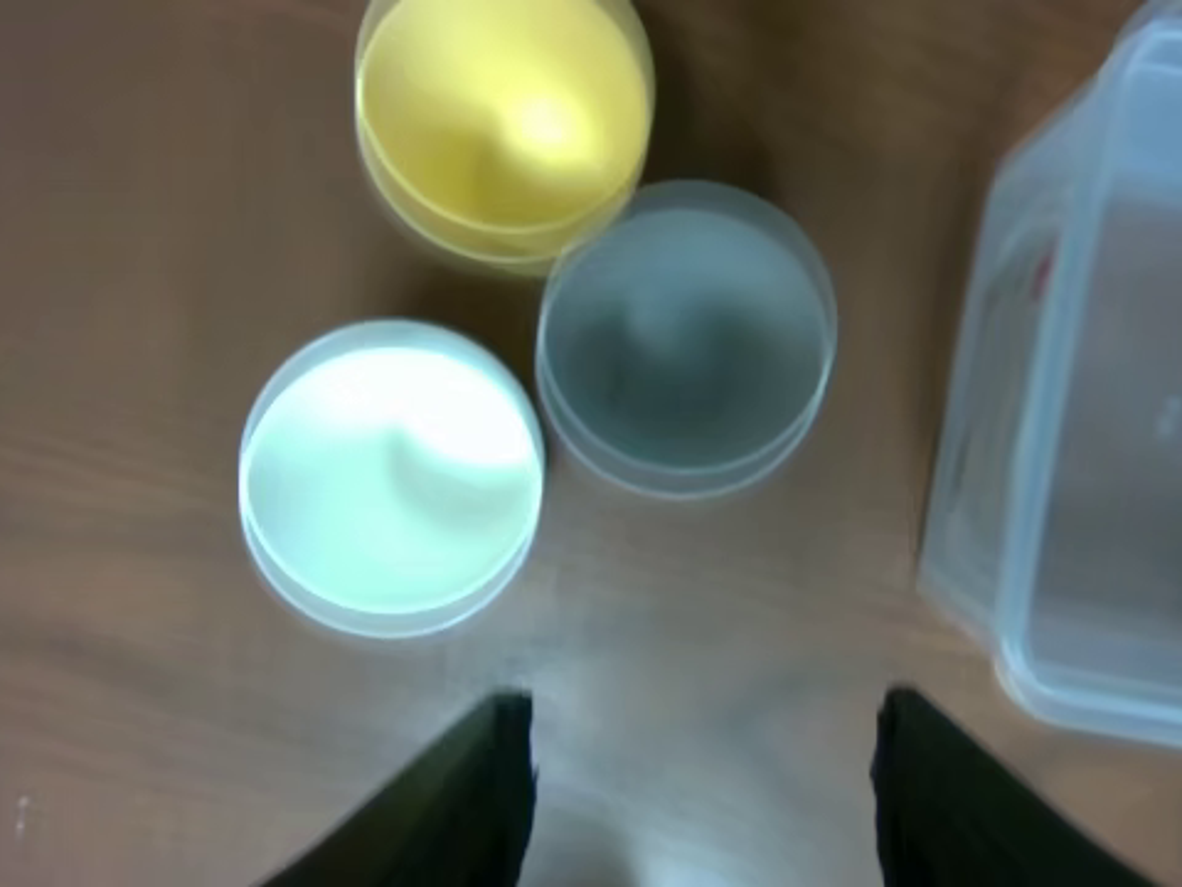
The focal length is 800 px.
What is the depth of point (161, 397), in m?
0.284
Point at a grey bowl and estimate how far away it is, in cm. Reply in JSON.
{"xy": [685, 336], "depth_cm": 28.8}
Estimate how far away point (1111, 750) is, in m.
0.309
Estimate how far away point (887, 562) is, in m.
0.301
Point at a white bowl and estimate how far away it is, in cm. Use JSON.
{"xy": [392, 476], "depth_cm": 27.1}
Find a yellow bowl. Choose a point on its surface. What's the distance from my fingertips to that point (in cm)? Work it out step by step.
Where the fingertips would meet: at (678, 727), depth ~ 9.5 cm
Yellow bowl: at (503, 124), depth ~ 25.2 cm
Ahead = object depth - fingertip depth = 25.2 - 9.5 = 15.7 cm
Right of the fingertips ~ -5.7 cm
Down from the fingertips ~ -13.5 cm
Distance = sqrt(ahead**2 + right**2 + down**2) = sqrt(15.7**2 + (-5.7)**2 + (-13.5)**2) = 21.5 cm
